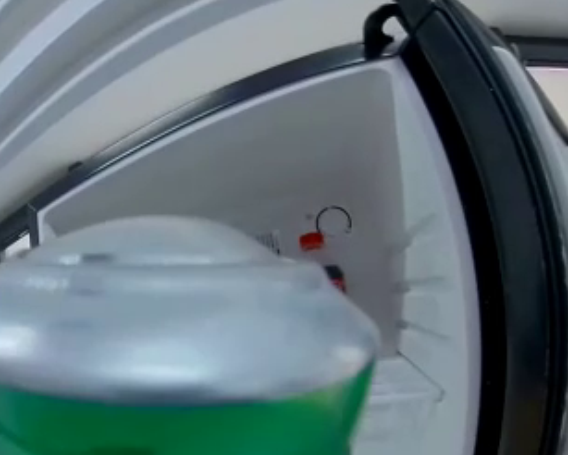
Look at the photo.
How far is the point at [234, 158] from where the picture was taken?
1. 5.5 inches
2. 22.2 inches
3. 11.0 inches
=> 3. 11.0 inches
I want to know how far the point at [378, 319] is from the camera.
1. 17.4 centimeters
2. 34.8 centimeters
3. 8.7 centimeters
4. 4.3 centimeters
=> 2. 34.8 centimeters
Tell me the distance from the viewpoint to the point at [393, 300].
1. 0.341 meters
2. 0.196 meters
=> 1. 0.341 meters
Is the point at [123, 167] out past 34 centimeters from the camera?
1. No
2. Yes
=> 1. No
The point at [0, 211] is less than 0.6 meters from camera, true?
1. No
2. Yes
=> 1. No
